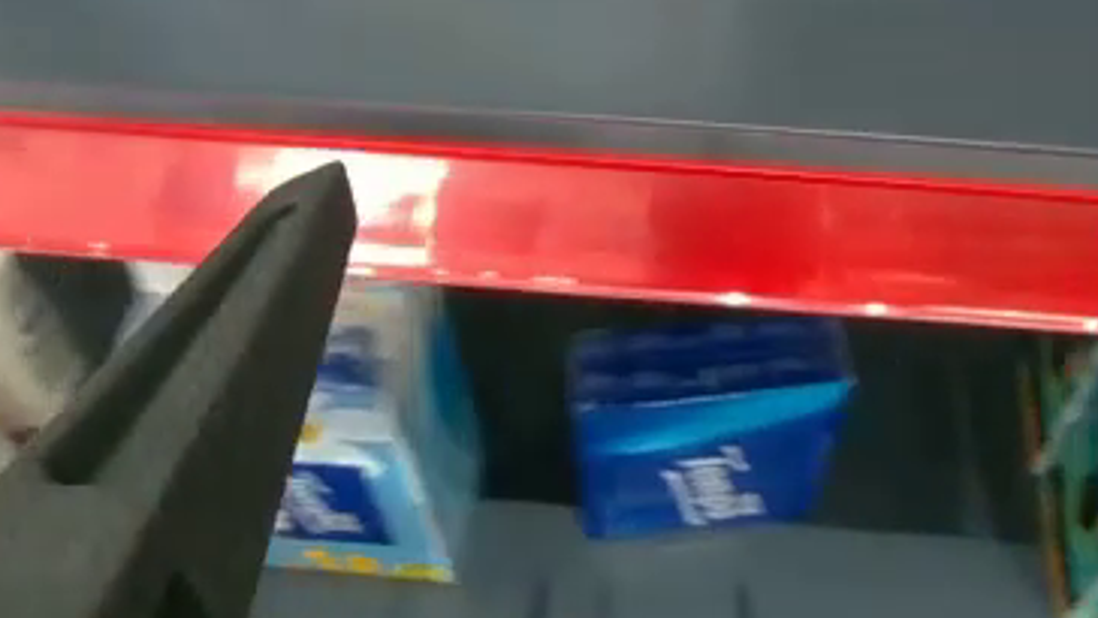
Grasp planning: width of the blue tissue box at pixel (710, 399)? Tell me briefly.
Around 12.9 cm across.

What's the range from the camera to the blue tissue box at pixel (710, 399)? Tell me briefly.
About 47.1 cm from the camera.

